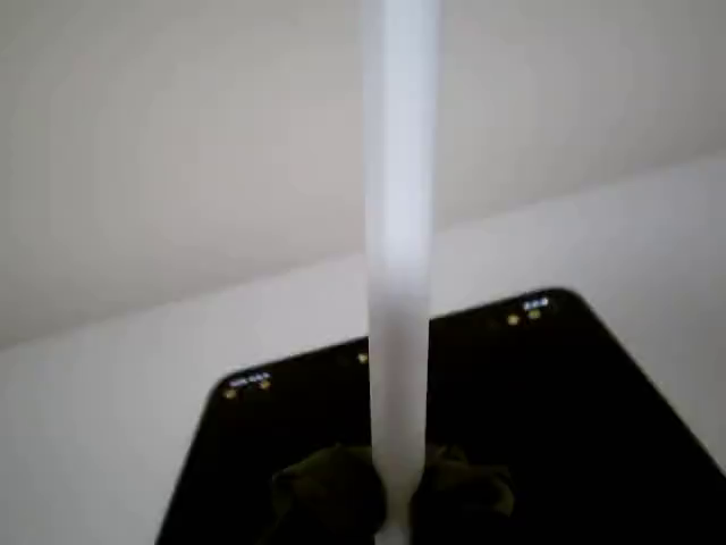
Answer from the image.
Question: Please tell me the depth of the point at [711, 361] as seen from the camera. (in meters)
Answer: About 0.174 m.

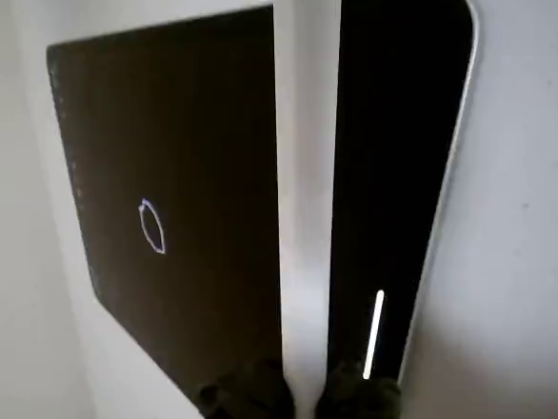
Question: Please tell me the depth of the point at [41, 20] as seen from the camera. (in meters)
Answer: About 0.271 m.

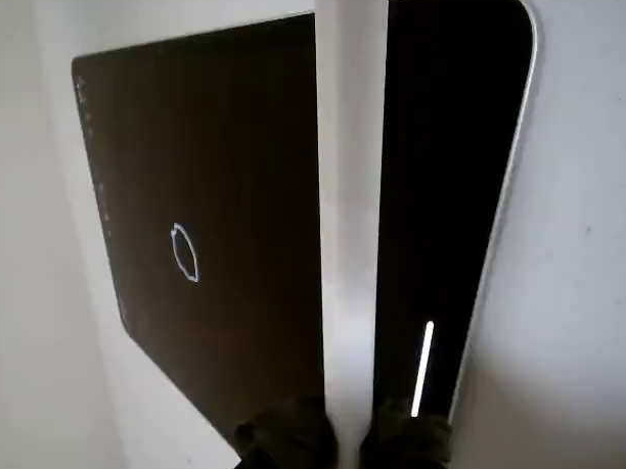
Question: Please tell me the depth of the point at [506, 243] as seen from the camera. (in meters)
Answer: About 0.103 m.

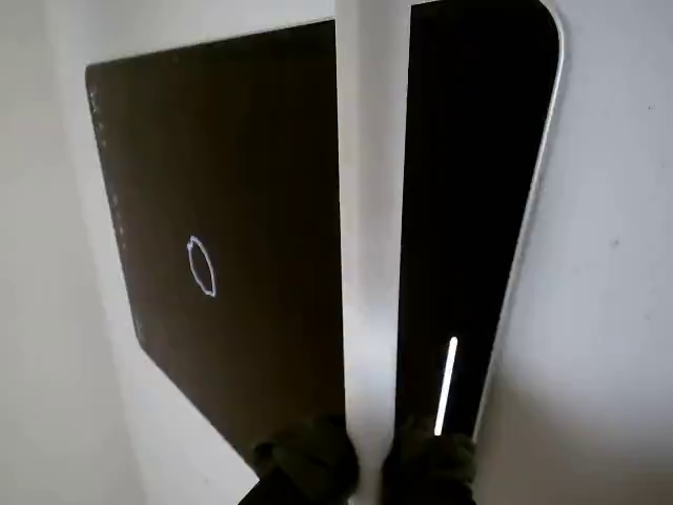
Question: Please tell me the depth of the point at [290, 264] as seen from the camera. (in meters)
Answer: About 0.139 m.

